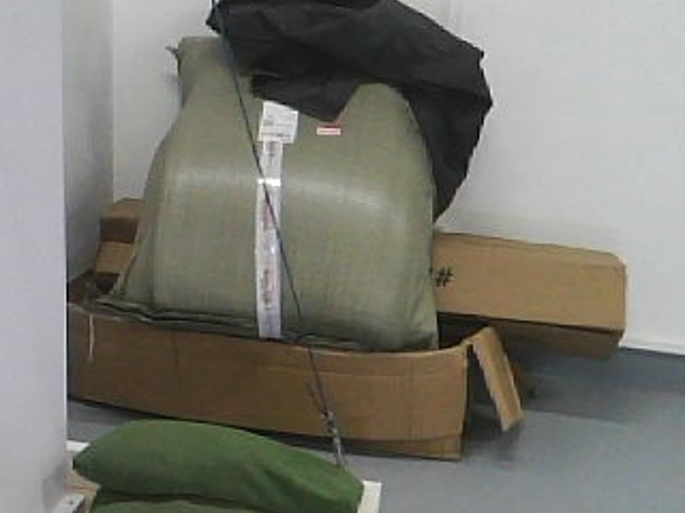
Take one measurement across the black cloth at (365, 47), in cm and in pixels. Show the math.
True size ≈ 28.1 cm
Opposite edges: (319, 118), (397, 0)
Size in pixels = sqrt((397 - 319)^2 + (118 - 0)^2) = 141 px
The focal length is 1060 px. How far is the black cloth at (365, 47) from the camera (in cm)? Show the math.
Distance from the camera = focal length * true size / size in pixels = 1060 * 28.1 / 141 = 211.2 cm
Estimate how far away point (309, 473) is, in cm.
172.0
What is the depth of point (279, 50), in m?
2.194
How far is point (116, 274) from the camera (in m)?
2.351
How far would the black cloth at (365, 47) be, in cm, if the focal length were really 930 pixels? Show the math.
Distance from the camera = focal length * true size / size in pixels = 930 * 28.1 / 141 = 185.3 cm
